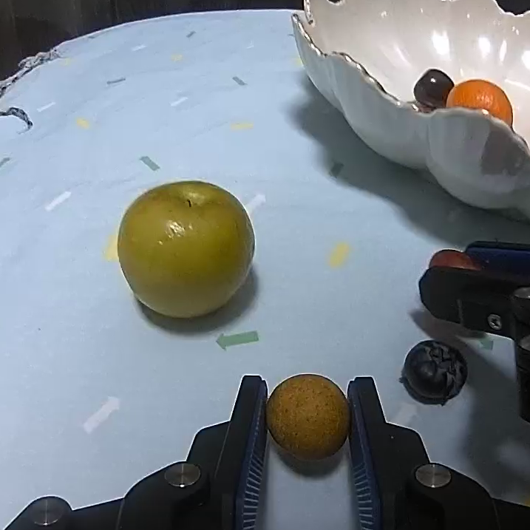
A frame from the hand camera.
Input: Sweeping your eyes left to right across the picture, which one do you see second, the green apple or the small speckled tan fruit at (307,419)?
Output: the small speckled tan fruit
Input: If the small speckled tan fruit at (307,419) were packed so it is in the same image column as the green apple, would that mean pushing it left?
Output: yes
